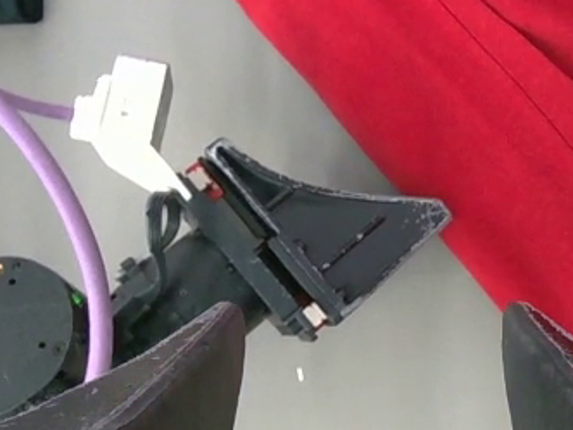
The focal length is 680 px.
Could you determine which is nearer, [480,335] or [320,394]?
[480,335]

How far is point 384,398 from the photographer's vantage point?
15.35 inches

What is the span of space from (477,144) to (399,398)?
0.498 ft

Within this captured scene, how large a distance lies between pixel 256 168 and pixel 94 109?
0.260ft

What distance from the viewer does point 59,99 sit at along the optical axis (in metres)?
0.588

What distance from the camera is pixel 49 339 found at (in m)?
0.245

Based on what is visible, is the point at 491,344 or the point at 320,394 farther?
the point at 320,394

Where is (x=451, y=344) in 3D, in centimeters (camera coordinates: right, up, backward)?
(9.0, -7.1, -36.0)

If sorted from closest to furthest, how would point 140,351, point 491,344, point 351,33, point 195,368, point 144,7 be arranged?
point 195,368 → point 140,351 → point 491,344 → point 351,33 → point 144,7

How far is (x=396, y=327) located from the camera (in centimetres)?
38.3

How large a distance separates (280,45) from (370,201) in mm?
136

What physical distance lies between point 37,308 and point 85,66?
1.174 ft

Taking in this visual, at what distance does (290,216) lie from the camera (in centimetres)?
31.7

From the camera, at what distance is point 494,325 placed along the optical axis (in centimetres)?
34.3

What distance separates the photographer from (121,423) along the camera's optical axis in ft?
0.278

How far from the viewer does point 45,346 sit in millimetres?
245

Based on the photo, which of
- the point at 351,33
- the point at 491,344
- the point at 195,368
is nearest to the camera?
the point at 195,368

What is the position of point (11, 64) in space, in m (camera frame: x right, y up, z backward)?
(-0.238, 0.132, -0.634)

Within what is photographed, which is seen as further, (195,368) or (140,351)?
(140,351)

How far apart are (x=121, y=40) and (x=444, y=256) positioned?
1.028 feet

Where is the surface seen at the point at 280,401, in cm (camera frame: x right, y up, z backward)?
(-0.3, -12.1, -44.2)

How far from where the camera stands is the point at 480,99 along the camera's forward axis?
339mm

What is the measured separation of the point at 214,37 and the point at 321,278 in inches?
9.19
